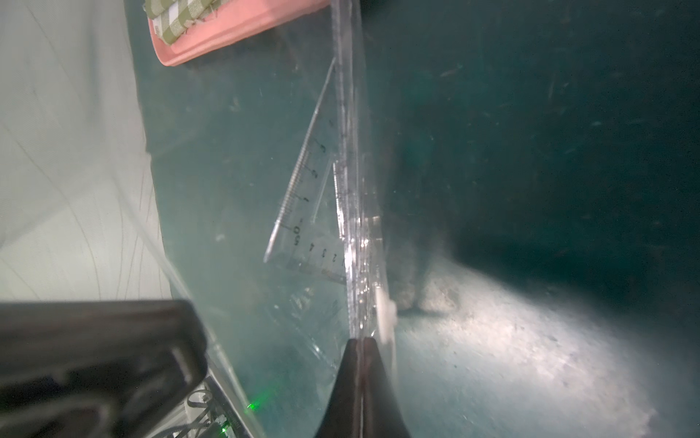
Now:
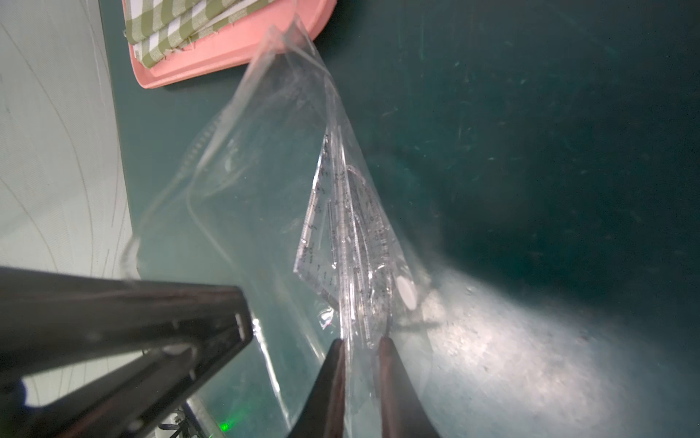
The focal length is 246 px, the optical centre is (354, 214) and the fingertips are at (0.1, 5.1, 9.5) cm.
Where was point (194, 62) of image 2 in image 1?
[217, 32]
